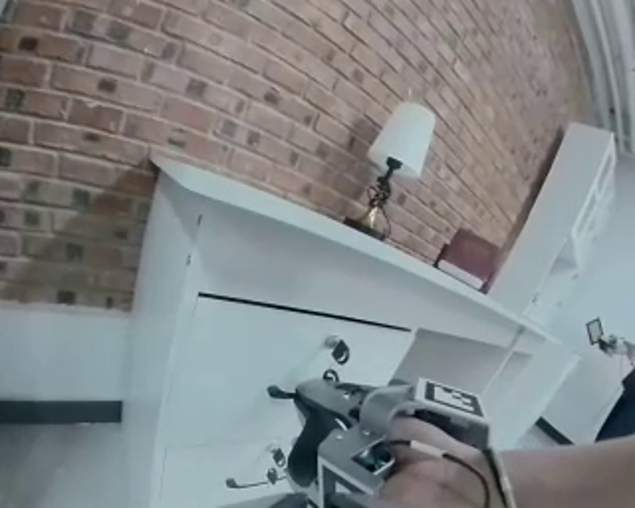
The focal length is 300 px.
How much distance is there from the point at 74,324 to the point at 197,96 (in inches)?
23.49

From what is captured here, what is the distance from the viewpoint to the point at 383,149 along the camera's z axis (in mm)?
809

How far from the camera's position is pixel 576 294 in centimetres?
207.9

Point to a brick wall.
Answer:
(229,12)

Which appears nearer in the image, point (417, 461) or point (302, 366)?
point (417, 461)

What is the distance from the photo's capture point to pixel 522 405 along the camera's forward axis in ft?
4.12

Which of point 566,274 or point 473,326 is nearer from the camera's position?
point 473,326

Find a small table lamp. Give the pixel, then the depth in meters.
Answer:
(397, 153), 0.793 meters

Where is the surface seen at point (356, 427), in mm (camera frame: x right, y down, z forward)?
(35, 148, 226)

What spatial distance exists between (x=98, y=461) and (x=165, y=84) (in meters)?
0.93

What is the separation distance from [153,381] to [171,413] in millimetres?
52

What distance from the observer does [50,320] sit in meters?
0.55

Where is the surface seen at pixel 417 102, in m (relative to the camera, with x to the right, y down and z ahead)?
(0.322, -0.511, 0.974)

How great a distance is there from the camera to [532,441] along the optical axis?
1.66m

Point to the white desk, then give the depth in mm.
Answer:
(251, 330), 274 mm

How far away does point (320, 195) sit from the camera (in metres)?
0.91

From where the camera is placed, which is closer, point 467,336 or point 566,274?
point 467,336

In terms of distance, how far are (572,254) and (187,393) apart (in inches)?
86.39

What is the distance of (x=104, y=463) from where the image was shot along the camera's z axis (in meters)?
0.54

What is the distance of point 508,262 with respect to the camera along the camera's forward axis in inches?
61.25
